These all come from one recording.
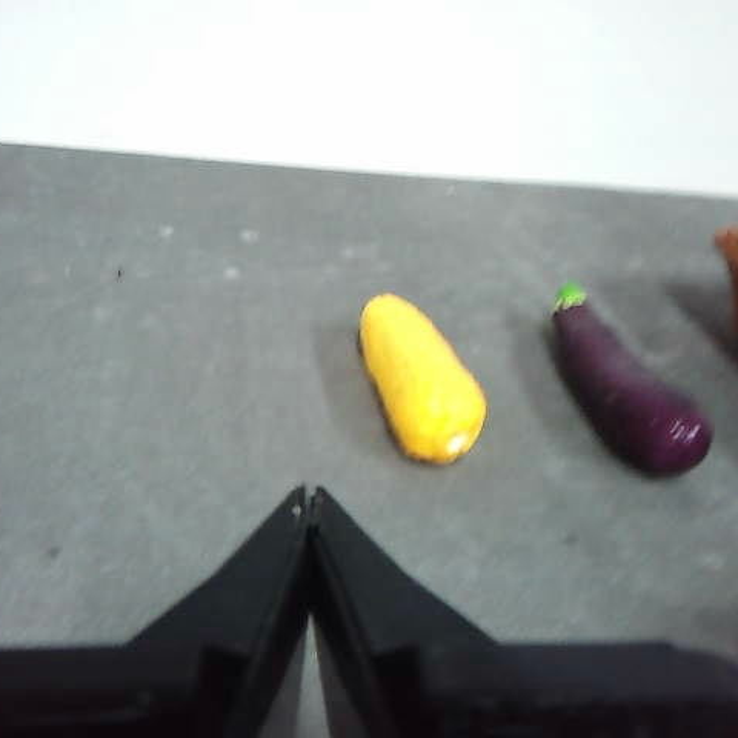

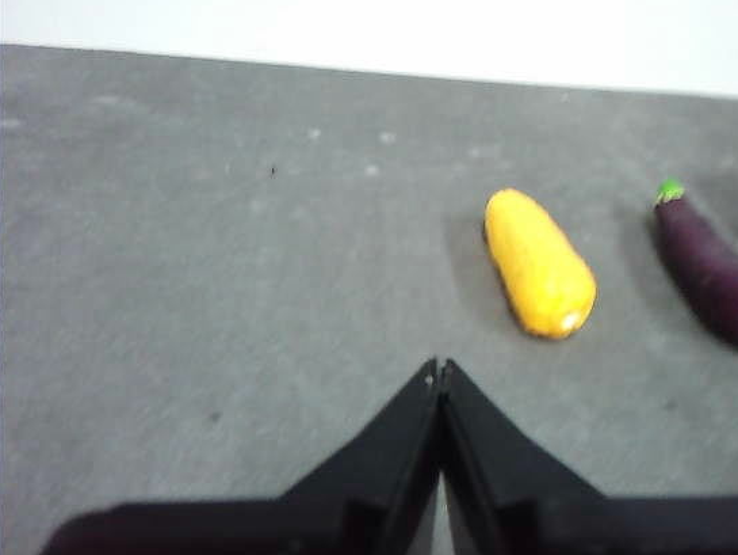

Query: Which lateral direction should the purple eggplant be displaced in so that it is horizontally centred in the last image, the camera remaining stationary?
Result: left
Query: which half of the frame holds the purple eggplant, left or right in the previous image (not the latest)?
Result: right
